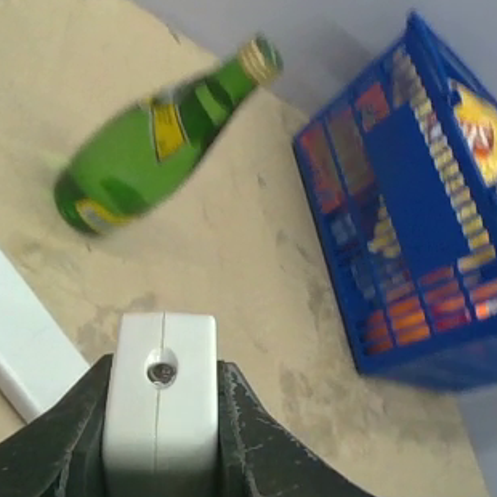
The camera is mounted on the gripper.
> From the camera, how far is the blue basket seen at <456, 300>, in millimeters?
595 millimeters, roughly.
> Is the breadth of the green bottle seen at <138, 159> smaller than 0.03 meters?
No.
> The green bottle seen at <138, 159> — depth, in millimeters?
Looks like 405 millimeters.
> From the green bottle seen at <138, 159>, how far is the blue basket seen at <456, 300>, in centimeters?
Roughly 35.5 centimeters in a straight line.
